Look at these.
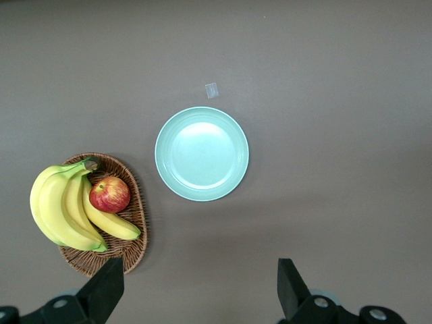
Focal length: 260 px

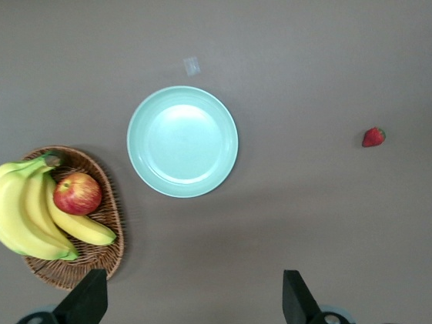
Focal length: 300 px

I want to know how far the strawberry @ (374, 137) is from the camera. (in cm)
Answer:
51
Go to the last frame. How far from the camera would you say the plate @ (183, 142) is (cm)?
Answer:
55
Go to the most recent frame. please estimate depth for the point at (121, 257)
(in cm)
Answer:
55
